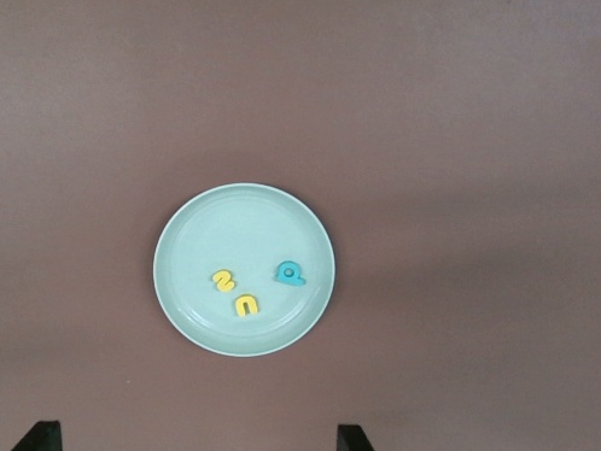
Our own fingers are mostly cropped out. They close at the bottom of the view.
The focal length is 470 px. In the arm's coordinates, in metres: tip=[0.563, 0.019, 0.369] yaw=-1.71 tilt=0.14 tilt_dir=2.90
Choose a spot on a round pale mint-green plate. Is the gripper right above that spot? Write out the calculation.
Round pale mint-green plate: pixel (244, 229)
Spot straight below the gripper: (226, 234)
Offset right in the image ≈ 0.020 m
Offset up in the image ≈ 0.006 m
Image right, in the arm's axes = (cos(yaw), sin(yaw)) = (cos(-1.71), sin(-1.71)) = (-0.139, -0.990)
Image up, in the arm's axes = (-sin(yaw), cos(yaw)) = (0.990, -0.139)
Move = offset right × image right + offset up × image up = 0.020 × (-0.139, -0.990) + 0.006 × (0.990, -0.139) = (0.003, -0.021) m
Target = tip + move = (0.563, 0.019) + (0.003, -0.021) = (0.566, -0.002) m
Distance to move = √(0.003² + (-0.021)²) = 0.021 m
Lined up (within 0.02 m)? 0.021 ≥ 0.02, so no
